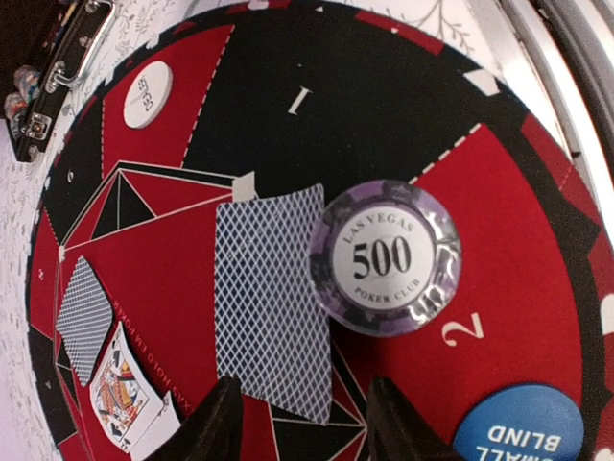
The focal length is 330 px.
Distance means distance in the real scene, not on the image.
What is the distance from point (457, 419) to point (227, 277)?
4.29 inches

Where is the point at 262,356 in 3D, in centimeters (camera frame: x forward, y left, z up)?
(12.8, 1.7, -5.4)

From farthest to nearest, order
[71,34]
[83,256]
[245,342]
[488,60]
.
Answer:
1. [71,34]
2. [83,256]
3. [245,342]
4. [488,60]

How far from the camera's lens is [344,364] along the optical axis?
113 mm

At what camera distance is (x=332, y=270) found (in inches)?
3.32

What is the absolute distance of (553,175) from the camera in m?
0.086

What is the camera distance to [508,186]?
0.093m

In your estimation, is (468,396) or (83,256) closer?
(468,396)

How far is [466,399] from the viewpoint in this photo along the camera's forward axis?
0.091m

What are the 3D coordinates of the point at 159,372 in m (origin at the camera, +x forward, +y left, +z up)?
(0.156, 0.079, -0.080)

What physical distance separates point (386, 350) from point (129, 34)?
0.303m

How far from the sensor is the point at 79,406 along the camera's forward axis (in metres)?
0.203

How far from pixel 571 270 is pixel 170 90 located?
21.6cm

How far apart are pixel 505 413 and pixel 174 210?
17.0cm

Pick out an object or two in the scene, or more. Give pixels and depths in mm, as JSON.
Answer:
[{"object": "round mat", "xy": [499, 221], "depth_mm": 94}, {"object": "face-down card", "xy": [273, 298], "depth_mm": 126}]

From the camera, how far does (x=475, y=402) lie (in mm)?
90

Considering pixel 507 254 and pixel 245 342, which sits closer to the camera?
pixel 507 254

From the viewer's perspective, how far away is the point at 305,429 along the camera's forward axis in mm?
116
